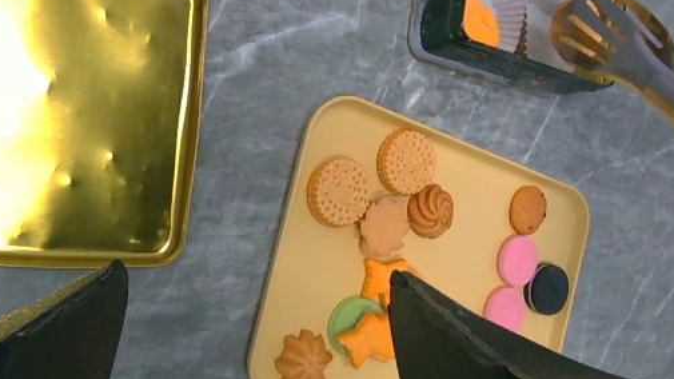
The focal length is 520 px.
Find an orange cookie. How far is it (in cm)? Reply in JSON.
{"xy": [339, 190], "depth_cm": 35.8}
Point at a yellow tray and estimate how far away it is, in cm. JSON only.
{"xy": [31, 56], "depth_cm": 28.2}
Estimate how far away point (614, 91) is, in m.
0.504
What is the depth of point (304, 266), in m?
0.364
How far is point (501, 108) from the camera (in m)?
0.439
